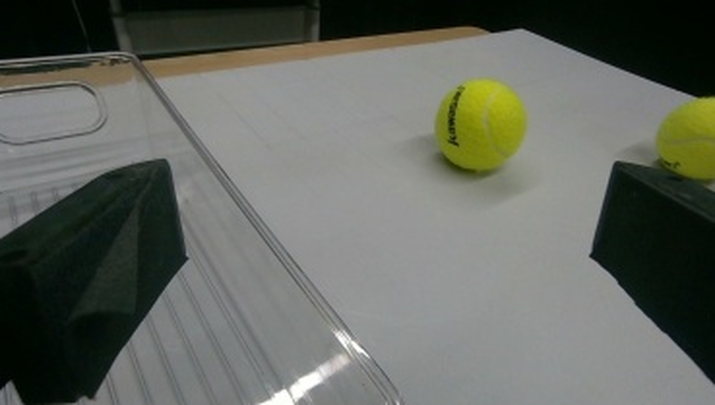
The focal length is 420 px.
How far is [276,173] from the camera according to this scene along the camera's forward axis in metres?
0.30

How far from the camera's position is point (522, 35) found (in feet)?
2.16

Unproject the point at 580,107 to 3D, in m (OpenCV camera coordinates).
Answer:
(0.244, -0.104, 0.451)

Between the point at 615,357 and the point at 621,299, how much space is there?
4.4cm

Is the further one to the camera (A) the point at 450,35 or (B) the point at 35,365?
(A) the point at 450,35

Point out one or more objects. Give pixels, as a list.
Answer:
- clear plastic tray (250,289)

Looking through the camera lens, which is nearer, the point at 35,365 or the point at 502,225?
the point at 35,365

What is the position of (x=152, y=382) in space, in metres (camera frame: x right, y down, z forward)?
(-0.083, 0.073, 0.171)

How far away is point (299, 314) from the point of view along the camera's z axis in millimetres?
205

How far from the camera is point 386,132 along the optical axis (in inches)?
14.11

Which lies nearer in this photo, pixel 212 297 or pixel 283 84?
pixel 212 297

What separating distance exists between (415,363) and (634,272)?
0.425 feet

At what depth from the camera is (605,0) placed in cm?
76.0

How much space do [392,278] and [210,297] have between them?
0.307 feet

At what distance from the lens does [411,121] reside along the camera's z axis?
38.1 cm

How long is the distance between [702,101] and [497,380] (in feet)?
0.99

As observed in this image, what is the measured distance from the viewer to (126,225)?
6.9cm

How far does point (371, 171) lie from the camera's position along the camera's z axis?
310mm
